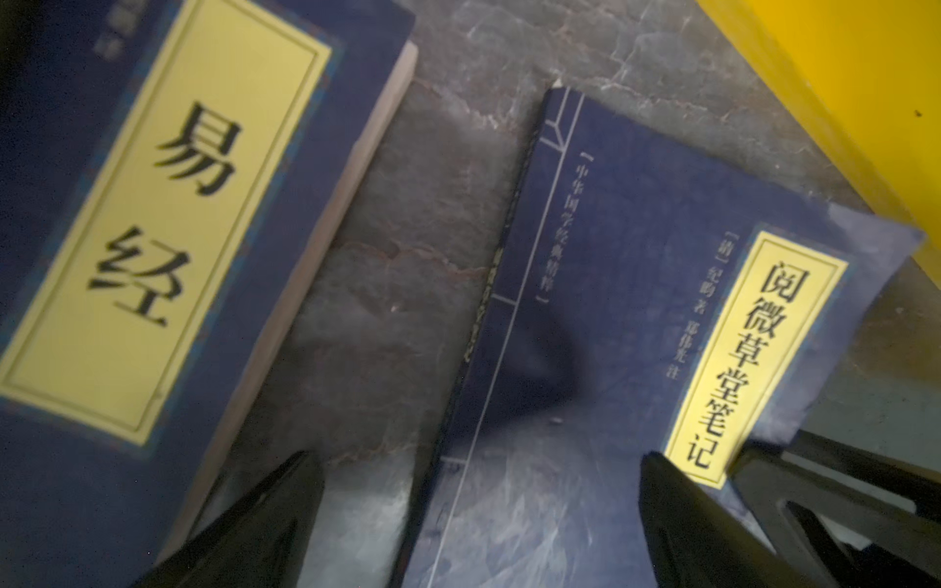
Output the position of the yellow label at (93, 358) minus the position of the fingertips, along camera axes x right, y down, z forward, in inches.

[-3.2, -1.4, -1.0]

Using a camera-centered coordinate system with x right, y down, z forward, where is the book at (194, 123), in inches?

[-2.4, -1.3, 2.8]

